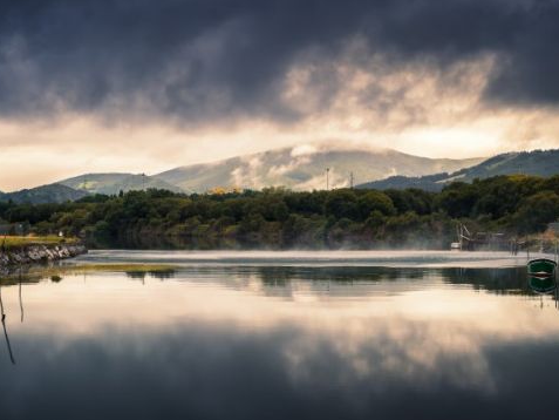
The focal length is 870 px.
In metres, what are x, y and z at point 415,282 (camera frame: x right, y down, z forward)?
(9.46, 5.02, 60.55)

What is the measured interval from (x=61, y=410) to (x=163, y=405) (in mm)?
2535

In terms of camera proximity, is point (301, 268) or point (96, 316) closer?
point (96, 316)

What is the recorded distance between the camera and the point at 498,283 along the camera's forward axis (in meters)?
60.1

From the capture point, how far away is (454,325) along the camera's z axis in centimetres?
3632

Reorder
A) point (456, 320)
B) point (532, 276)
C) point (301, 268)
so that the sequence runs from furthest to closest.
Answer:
point (301, 268) > point (532, 276) > point (456, 320)

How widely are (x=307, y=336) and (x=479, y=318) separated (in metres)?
9.63

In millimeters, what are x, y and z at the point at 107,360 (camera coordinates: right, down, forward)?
(-5636, 4928, 28589)

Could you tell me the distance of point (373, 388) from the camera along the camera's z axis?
23.7 m

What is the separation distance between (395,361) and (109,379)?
896cm

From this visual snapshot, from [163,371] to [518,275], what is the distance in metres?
47.8

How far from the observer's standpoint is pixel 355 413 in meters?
21.2

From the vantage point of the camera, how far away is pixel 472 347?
3073 centimetres

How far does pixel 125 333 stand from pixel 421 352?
11948 mm

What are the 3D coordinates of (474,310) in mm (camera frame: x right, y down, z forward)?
(9453, 4869, 42235)

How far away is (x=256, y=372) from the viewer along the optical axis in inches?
1038

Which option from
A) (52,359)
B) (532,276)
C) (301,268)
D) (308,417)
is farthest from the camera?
(301,268)

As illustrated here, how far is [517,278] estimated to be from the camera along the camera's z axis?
64731 mm

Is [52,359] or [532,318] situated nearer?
[52,359]

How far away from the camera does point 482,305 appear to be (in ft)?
146

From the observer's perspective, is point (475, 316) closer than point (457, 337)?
No

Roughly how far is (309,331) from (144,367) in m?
9.13

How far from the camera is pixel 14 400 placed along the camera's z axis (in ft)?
76.3
